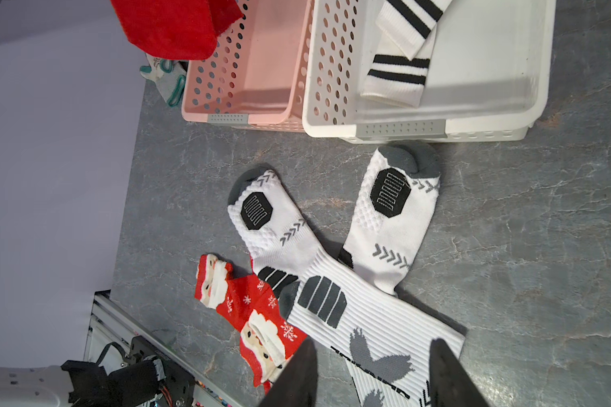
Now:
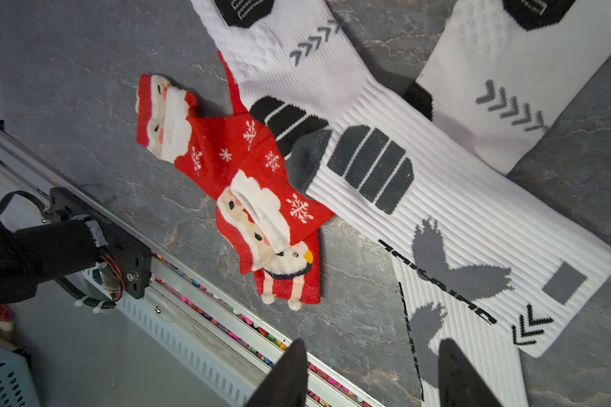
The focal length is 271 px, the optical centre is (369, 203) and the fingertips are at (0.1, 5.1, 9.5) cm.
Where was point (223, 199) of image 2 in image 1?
[244, 330]
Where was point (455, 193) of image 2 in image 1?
[370, 310]
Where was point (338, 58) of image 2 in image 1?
[303, 239]
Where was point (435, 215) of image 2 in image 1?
[360, 325]
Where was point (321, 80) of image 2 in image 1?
[295, 253]
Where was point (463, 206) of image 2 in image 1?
[376, 317]
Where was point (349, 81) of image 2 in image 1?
[309, 251]
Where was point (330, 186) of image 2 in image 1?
[300, 315]
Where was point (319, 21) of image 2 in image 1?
[295, 220]
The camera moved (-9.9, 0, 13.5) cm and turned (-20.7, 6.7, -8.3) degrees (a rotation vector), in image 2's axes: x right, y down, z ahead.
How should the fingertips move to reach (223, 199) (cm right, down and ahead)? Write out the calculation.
Same point in image 1: (244, 330)
Lens distortion: small, but non-square pixels can throw off triangulation
Depth: about 25.3 cm
Right of the camera = (x - centre x) * depth / focal length = (223 - 369) * 25.3 / 271 = -13.6 cm
Down from the camera = (y - centre y) * depth / focal length = (199 - 203) * 25.3 / 271 = -0.4 cm
From the fingertips = (right, down, depth) - fingertips = (-13.6, -0.4, 25.3) - (0.1, 5.1, 9.5) = (-13.7, -5.5, 15.8) cm
Between the fingers? no
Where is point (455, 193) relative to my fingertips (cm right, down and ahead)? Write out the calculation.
Same point in image 1: (370, 310)
Lens distortion: small
Corrected for the turn = (370, 310) rotated by (20.7, -6.7, 8.3) degrees = (331, 205)
Shift in x = 331 - 455 = -124 px
Pixels from centre = 331 - 369 = -38 px
Depth = (focal length * move right - pixels from centre * move ahead) / shift = (271 * (-9.9) - (-38) * 13.5) / (-124) = (-2682.9 - (-513)) / (-124) = -2169.9 / (-124) = 17.5 cm
Right of the camera = (x - centre x) * depth / focal length = (455 - 369) * 17.5 / 271 = 5.6 cm
Down from the camera = (y - centre y) * depth / focal length = (193 - 203) * 17.5 / 271 = -0.6 cm
From the fingertips = (right, down, depth) - fingertips = (5.6, -0.6, 17.5) - (0.1, 5.1, 9.5) = (5.5, -5.7, 8.0) cm
Between the fingers? no
